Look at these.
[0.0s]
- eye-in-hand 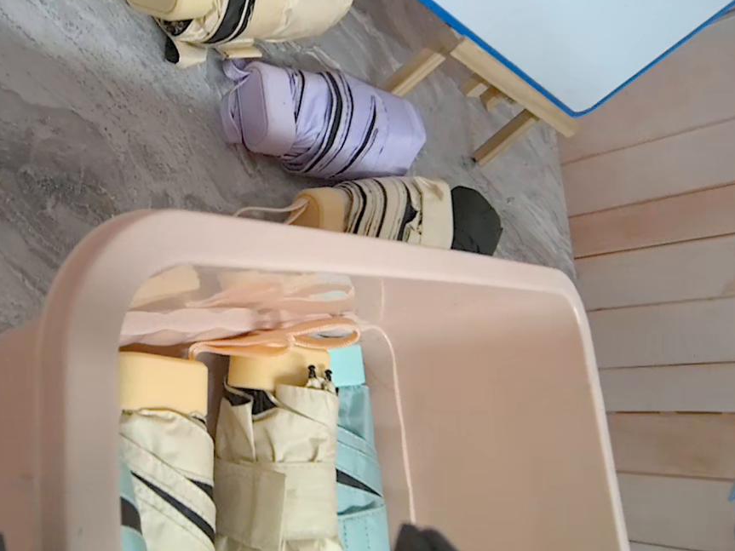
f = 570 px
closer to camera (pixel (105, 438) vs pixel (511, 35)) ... pixel (105, 438)
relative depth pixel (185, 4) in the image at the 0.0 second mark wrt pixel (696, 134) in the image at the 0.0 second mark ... -54.0cm
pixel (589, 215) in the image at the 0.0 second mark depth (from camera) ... 85.8cm
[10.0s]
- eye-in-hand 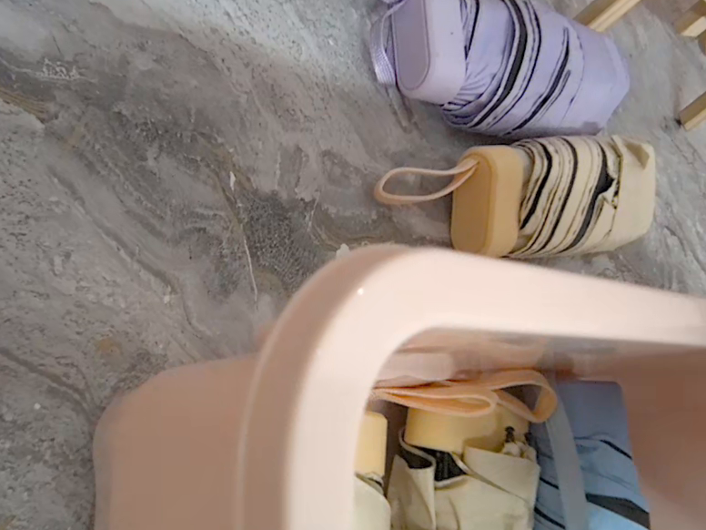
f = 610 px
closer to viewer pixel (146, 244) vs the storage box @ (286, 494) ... the storage box @ (286, 494)
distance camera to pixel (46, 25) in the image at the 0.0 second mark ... 24.0cm
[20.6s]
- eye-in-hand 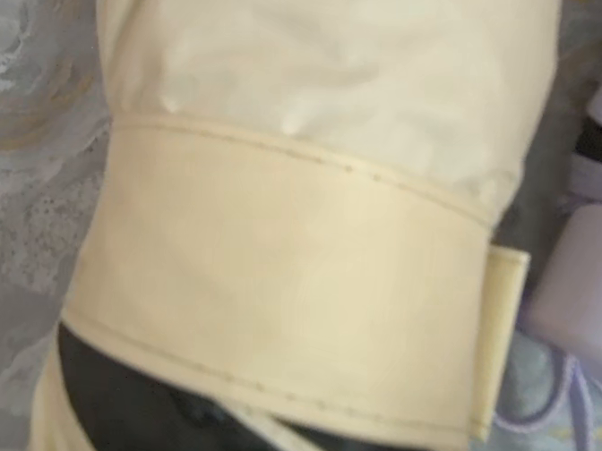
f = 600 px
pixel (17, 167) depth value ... 12.5cm
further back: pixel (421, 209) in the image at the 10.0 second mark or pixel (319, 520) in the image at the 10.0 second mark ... pixel (421, 209) in the image at the 10.0 second mark
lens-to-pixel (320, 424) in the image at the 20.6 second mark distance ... 7.0cm
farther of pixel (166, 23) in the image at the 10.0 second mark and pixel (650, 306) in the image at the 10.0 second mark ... pixel (166, 23) in the image at the 10.0 second mark
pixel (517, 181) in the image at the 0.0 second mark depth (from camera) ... 70.3cm
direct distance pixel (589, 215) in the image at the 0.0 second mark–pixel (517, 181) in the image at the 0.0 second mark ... 19.5cm
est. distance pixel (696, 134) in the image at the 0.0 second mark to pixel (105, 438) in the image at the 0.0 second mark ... 84.2cm
